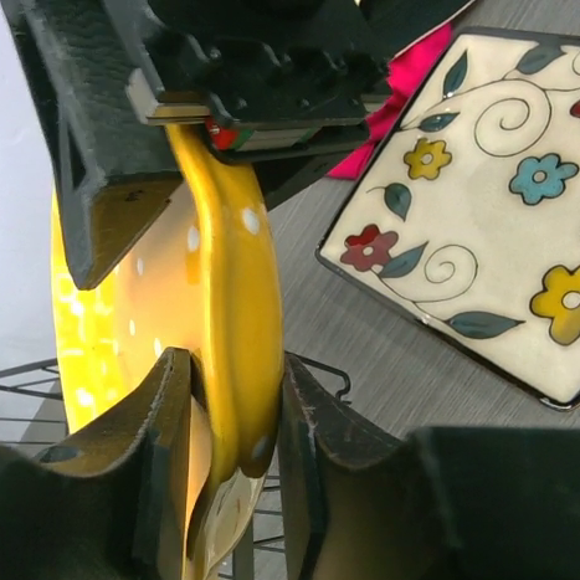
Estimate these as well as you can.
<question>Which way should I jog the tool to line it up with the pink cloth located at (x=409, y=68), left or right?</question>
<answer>Right.</answer>
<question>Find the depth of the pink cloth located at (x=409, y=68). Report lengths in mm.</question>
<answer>417mm.</answer>
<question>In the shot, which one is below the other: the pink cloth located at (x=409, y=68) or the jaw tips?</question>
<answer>The jaw tips.</answer>
